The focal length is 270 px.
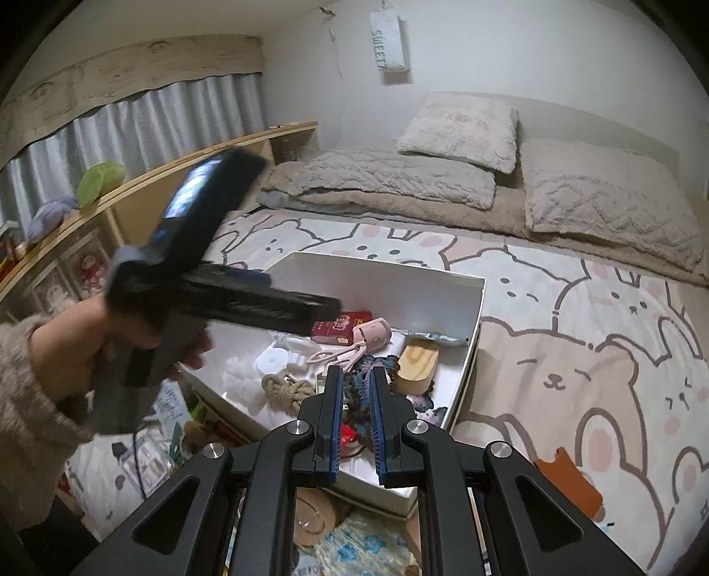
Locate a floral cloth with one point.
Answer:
(364, 550)

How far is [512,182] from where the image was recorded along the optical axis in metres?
0.72

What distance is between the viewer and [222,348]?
1.151 feet

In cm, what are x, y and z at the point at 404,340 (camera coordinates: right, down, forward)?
(7.0, 5.3, 39.9)

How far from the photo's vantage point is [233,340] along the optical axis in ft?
1.20

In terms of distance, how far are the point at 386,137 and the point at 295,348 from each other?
3.514ft

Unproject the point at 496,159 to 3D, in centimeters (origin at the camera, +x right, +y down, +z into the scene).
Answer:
(42.5, -44.2, 66.9)

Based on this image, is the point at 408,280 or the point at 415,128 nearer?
the point at 408,280

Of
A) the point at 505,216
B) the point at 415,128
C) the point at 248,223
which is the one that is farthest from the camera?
the point at 248,223

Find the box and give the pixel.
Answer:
[469,352]

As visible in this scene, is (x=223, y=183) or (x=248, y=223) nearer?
(x=223, y=183)

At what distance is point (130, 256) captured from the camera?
0.10 m

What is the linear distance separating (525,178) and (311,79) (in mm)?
1070

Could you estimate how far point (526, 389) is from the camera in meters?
0.30

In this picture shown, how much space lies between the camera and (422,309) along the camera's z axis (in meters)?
0.37

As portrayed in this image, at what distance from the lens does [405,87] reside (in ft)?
2.80

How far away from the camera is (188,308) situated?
0.407 ft

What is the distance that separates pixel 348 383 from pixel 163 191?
107.3cm

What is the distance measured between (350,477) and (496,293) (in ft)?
1.39
